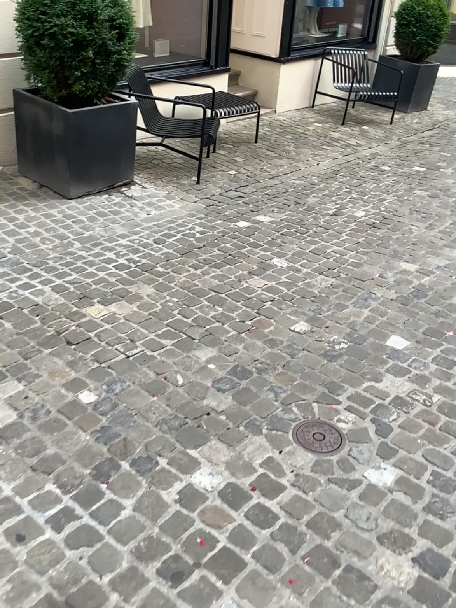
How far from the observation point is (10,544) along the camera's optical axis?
5.78 feet

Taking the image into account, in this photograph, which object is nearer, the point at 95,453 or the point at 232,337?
the point at 95,453

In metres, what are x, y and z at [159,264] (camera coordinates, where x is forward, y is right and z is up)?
(3.46, -0.38, 0.22)

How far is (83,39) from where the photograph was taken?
3.82m

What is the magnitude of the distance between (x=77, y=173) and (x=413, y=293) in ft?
7.80

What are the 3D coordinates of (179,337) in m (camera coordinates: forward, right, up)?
(2.78, -0.21, -0.15)

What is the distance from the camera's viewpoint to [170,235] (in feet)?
12.6

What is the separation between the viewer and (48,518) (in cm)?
185

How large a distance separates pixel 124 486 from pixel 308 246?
2.19m

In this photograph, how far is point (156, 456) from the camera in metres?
2.09

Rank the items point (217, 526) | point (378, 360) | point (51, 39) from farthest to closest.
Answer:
point (51, 39) > point (378, 360) > point (217, 526)

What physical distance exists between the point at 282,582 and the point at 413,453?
70cm

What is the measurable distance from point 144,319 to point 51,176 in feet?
5.97

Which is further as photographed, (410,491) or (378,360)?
(378,360)

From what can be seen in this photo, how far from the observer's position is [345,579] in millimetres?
1701

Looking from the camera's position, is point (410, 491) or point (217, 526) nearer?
point (217, 526)

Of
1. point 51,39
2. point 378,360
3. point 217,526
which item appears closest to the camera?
point 217,526

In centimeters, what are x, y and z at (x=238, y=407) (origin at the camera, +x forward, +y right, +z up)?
(235, 4, -39)

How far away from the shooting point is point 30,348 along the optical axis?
263 cm

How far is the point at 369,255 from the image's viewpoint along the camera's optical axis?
12.1ft

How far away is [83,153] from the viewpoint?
420cm

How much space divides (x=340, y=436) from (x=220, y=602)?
0.78 m

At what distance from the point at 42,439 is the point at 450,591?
134 centimetres
